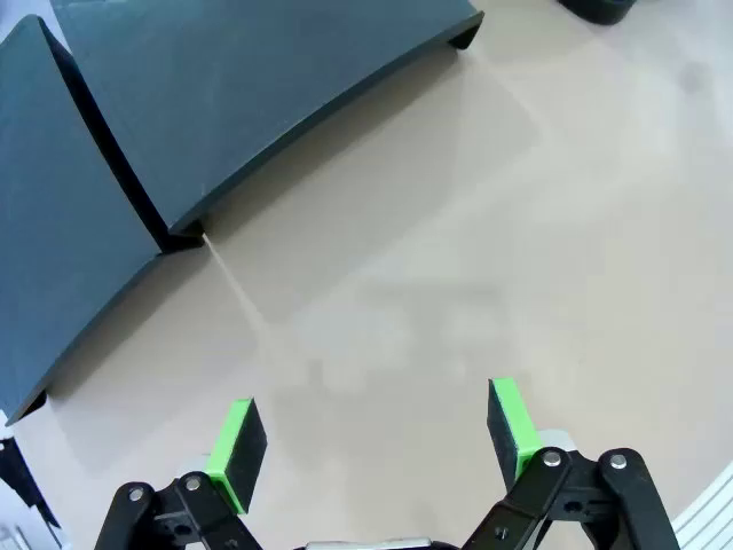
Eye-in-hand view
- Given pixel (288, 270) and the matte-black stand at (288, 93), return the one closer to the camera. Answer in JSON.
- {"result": "matte-black stand at (288, 93)"}
